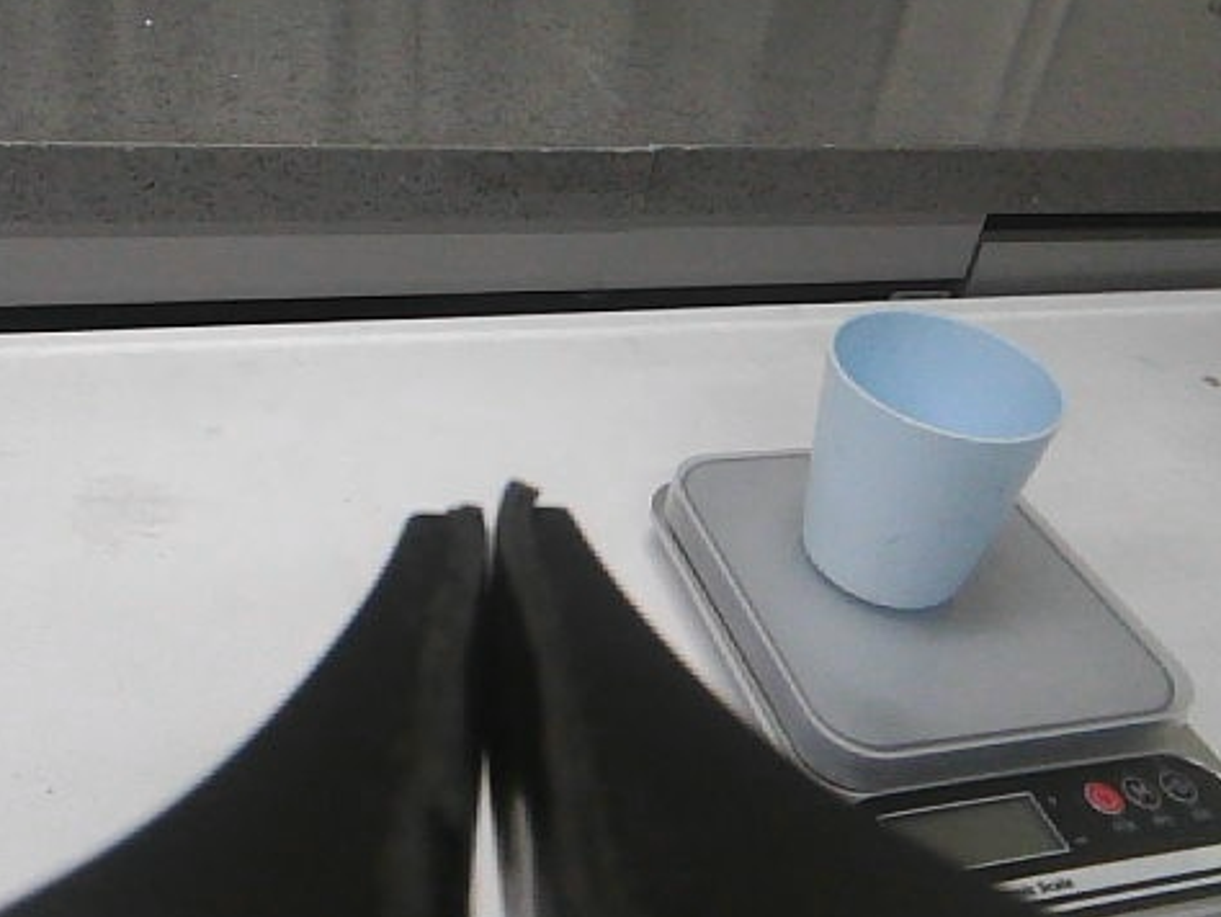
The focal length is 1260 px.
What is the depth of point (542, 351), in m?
0.625
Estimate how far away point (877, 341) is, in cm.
44.6
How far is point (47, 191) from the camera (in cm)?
54.8
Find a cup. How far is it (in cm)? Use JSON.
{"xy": [933, 390], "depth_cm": 45.2}
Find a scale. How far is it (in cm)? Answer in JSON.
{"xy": [1003, 719], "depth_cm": 40.2}
